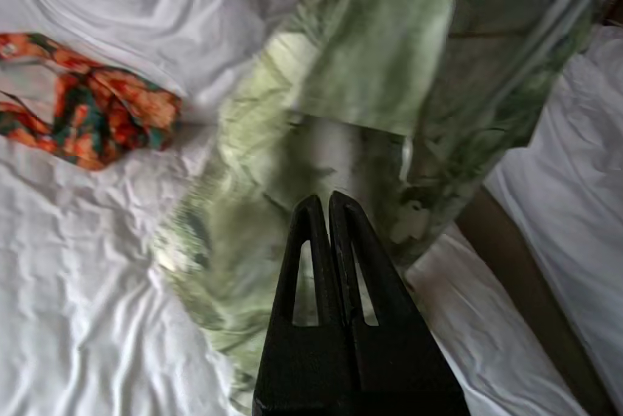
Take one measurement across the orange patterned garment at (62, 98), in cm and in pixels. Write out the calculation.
Real span: about 21.1 cm
Endpoints: (43, 149), (80, 54)
Span in pixels = sqrt((80 - 43)^2 + (149 - 54)^2) = 102 px
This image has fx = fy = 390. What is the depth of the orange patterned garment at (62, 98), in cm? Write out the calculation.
Distance from the camera = focal length * real span / span in pixels = 390 * 21.1 / 102 = 80.7 cm
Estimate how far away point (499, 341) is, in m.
0.719
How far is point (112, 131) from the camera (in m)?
0.761
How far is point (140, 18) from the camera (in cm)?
80.0
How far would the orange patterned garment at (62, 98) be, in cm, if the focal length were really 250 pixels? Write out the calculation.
Distance from the camera = focal length * real span / span in pixels = 250 * 21.1 / 102 = 51.7 cm
